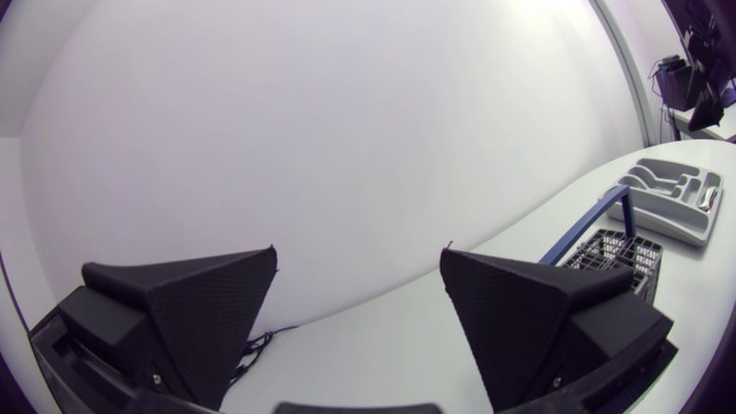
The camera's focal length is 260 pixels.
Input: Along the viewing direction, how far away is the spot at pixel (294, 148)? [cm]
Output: 69.2cm.
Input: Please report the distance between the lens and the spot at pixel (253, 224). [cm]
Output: 70.7cm.
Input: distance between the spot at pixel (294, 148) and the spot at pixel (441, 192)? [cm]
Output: 42.6cm.
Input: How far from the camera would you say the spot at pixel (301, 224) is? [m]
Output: 0.712m.
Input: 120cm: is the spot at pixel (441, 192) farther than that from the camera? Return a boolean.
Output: False
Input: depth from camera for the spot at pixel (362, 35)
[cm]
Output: 66.0cm.
